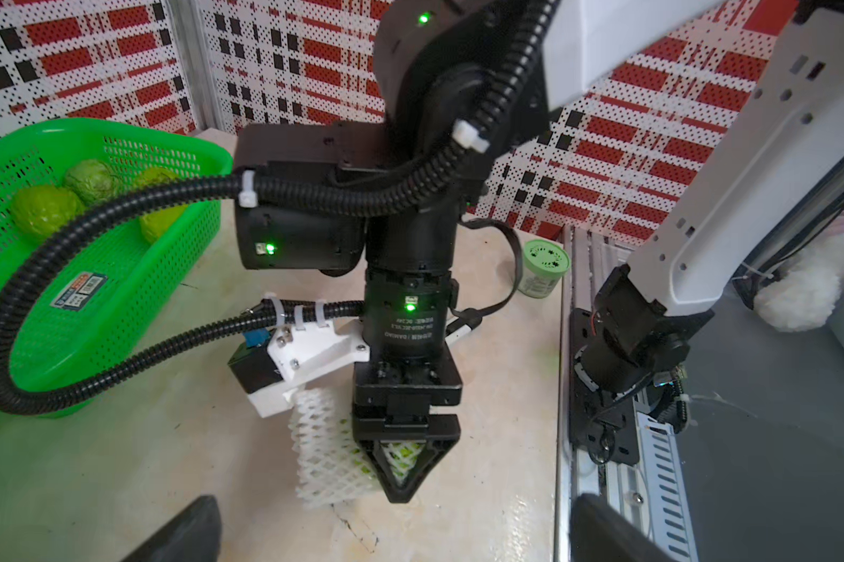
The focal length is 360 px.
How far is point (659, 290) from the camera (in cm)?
31.2
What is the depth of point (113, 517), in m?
0.294
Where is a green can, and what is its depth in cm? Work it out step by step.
Location: (547, 262)
Opposite edges: (541, 298), (548, 240)
Apparent size = √((548 - 541)² + (298 - 240)²) = 58 px
True size ≈ 8.0 cm
Depth = focal length · true size / apparent size = 360 · 8.0 / 58 = 49.7 cm
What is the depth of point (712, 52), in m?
0.456
